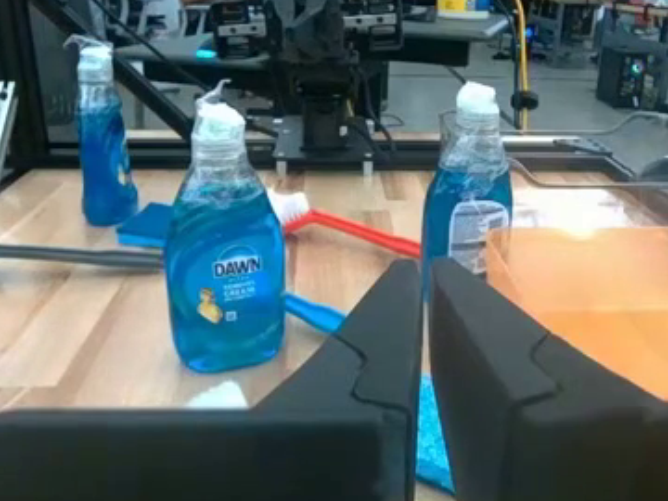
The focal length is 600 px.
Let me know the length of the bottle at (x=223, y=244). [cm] 16.5 cm
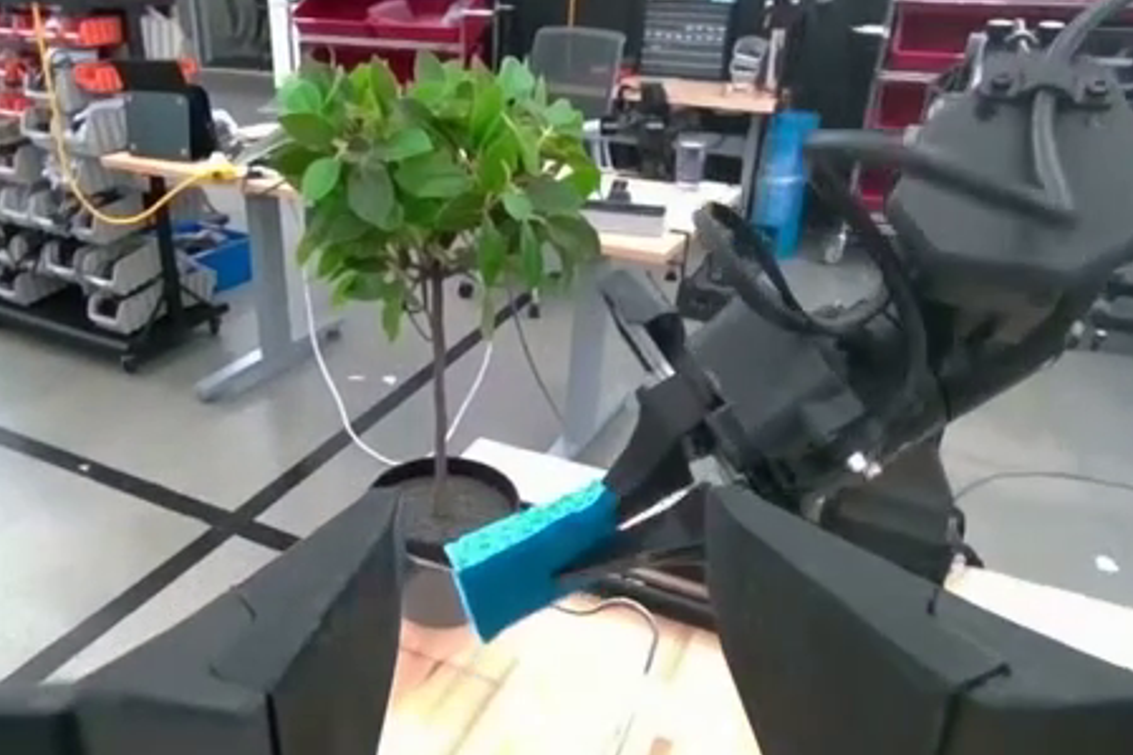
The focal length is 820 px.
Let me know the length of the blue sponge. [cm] 6.6 cm
